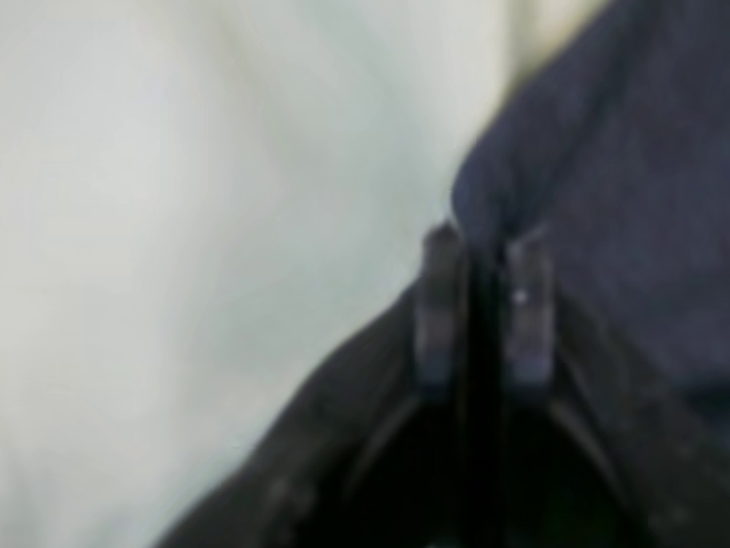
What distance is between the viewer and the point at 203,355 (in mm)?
166

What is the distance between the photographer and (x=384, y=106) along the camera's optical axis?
16.0 centimetres

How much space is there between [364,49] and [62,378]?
0.098m

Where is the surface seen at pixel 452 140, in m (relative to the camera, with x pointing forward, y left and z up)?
(0.156, -0.019, 0.028)

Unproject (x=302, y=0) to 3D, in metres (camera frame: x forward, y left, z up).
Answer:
(0.165, 0.012, 0.057)

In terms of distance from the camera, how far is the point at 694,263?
0.144 meters

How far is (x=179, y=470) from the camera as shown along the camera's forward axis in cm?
16.5

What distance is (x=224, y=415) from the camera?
0.537 feet

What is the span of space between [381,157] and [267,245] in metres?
0.031

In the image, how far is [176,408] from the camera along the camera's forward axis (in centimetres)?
16.6

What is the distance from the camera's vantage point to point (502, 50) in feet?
0.506

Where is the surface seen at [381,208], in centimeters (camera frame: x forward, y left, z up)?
(15.9, -0.4, 1.4)

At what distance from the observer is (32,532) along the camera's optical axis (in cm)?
17.3

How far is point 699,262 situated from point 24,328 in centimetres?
14.8

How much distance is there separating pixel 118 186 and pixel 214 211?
22mm

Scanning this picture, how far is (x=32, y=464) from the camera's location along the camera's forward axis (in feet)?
0.572
